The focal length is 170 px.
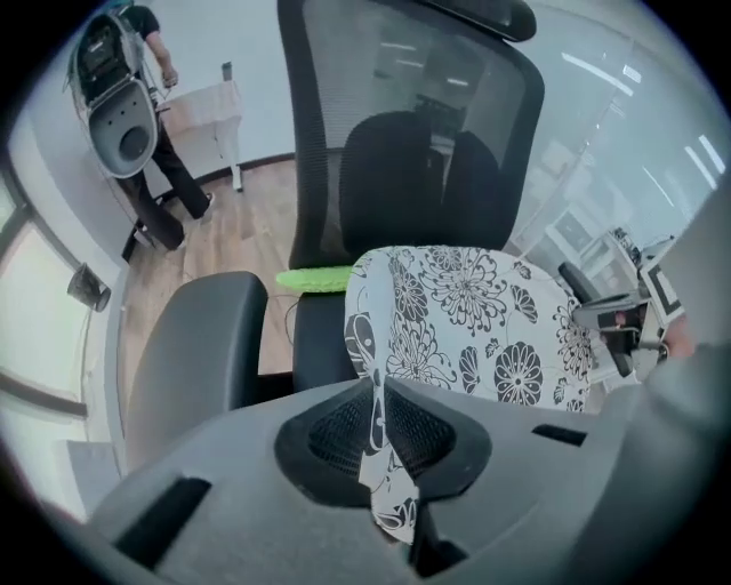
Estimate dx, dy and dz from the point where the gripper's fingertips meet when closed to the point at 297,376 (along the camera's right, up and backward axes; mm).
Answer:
(-112, -68, -116)

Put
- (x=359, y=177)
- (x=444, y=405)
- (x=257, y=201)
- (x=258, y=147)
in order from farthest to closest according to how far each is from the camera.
(x=258, y=147) → (x=257, y=201) → (x=359, y=177) → (x=444, y=405)

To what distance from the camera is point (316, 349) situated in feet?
0.831

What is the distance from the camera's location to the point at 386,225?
0.901 feet

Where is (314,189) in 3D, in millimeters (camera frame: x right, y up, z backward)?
(-74, 139, -206)

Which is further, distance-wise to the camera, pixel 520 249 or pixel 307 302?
pixel 520 249

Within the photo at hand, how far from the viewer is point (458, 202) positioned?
274mm

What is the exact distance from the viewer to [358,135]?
7.03 inches

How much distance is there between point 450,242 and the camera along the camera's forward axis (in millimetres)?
330

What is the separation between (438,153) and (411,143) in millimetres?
47

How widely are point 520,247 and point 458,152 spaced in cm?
179.2

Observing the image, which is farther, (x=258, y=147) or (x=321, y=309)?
(x=258, y=147)

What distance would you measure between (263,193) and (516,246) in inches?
93.67

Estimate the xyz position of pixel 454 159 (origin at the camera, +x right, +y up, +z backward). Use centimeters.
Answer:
(13.6, 21.6, -22.3)

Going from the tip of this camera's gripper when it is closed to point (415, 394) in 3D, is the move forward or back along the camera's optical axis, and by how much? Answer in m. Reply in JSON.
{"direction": "back", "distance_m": 0.029}

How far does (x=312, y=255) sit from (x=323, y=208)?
8.0 cm

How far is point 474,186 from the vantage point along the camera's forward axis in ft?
0.848

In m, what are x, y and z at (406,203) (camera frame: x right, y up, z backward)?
(0.058, 0.143, -0.257)

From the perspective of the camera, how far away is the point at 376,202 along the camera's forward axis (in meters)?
0.245

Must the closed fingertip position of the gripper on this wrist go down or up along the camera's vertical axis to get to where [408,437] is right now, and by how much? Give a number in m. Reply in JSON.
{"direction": "down", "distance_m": 0.027}

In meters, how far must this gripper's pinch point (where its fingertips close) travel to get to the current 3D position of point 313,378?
0.163

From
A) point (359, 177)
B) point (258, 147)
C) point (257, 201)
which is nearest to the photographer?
point (359, 177)

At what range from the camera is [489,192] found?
269mm

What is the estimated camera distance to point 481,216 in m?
0.301

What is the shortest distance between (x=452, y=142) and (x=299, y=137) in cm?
22.5

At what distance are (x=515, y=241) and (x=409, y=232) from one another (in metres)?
1.817

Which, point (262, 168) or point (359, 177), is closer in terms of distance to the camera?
point (359, 177)
